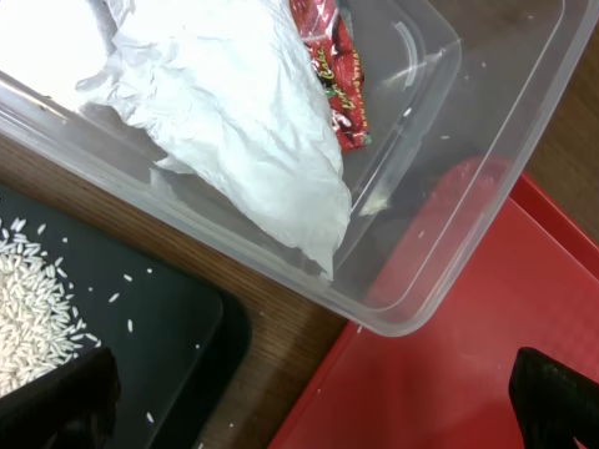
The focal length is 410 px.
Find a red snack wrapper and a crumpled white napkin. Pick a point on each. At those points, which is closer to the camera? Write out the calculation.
Red snack wrapper: pixel (336, 69), depth ≈ 22.9 cm
Crumpled white napkin: pixel (241, 112), depth ≈ 18.8 cm
Comparison: 18.8 < 22.9
Answer: crumpled white napkin
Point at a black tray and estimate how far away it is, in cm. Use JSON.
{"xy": [167, 326], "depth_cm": 23.0}
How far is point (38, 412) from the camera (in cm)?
6.9
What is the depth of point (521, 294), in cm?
31.3
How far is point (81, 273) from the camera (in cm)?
21.2
